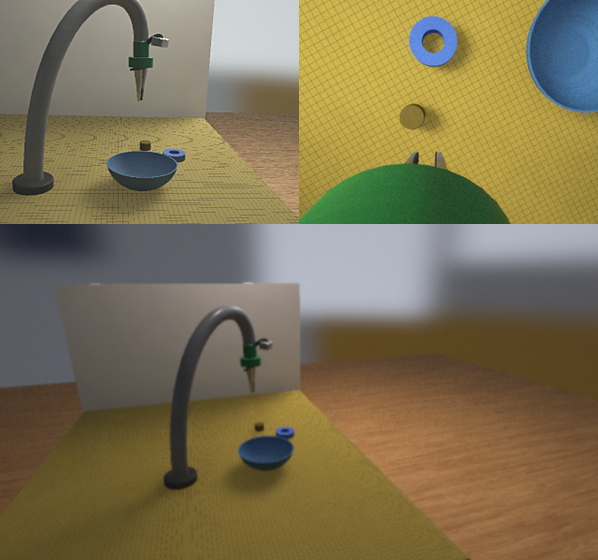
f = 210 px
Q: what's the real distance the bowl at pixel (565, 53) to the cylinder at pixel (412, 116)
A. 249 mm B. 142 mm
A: A. 249 mm
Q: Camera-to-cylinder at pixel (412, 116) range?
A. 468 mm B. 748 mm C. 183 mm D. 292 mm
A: D. 292 mm
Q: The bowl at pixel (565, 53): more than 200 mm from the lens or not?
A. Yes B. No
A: A. Yes
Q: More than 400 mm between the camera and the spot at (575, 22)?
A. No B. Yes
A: A. No
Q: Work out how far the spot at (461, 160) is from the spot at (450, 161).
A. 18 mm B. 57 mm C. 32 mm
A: A. 18 mm
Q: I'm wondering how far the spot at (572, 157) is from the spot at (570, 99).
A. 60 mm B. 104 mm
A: B. 104 mm
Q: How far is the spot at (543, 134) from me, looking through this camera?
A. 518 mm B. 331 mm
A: B. 331 mm
